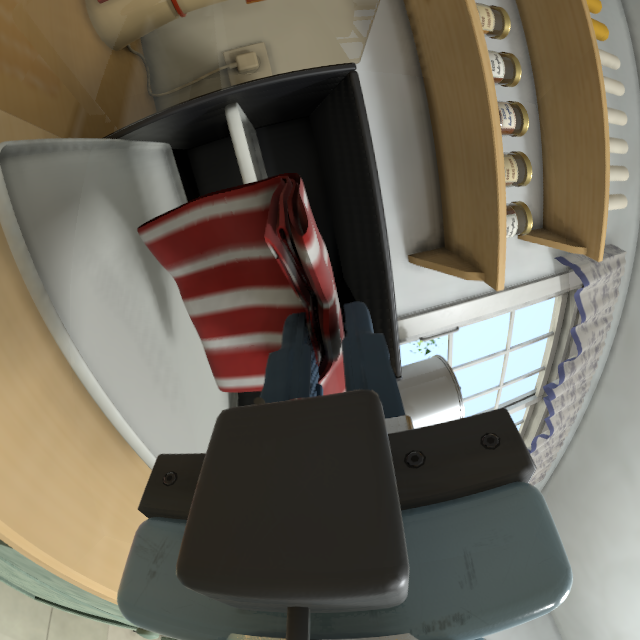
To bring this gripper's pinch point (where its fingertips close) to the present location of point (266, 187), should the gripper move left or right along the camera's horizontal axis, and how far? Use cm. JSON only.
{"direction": "left", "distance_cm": 3.0}

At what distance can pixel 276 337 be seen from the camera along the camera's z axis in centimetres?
21.1

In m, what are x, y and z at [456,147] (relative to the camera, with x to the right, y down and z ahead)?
(0.266, -0.336, 0.520)

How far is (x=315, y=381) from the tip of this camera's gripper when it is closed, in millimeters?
29

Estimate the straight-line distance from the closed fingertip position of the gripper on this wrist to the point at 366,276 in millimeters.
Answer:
251

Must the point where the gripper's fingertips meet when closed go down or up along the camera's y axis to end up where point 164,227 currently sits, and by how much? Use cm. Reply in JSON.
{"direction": "up", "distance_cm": 5.9}

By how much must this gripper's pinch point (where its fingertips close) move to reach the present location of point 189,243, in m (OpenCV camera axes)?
(-0.082, -0.051, 0.015)

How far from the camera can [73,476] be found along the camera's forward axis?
0.552 feet

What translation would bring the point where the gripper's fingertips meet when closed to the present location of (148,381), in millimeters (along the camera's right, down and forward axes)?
(-129, 39, 47)

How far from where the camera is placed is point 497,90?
53.7 cm

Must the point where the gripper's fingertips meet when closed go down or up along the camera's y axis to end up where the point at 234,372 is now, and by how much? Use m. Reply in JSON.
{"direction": "down", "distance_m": 0.033}

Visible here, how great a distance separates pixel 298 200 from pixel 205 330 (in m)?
0.132

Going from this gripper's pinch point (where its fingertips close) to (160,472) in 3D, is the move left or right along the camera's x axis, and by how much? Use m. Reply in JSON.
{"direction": "left", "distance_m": 0.048}

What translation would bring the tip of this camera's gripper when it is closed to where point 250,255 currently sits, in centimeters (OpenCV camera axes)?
(-4.6, -4.3, 2.2)

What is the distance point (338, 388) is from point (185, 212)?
5.42 inches

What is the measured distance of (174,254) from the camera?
179 mm

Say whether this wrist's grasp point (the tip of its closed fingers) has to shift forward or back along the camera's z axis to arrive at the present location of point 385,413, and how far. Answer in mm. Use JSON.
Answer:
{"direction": "back", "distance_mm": 71}

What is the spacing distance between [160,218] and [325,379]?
131 millimetres

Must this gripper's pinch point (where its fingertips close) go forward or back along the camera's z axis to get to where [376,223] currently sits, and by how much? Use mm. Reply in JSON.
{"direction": "forward", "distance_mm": 122}

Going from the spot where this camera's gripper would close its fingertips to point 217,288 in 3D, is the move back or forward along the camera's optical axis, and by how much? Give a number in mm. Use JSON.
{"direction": "forward", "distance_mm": 40}
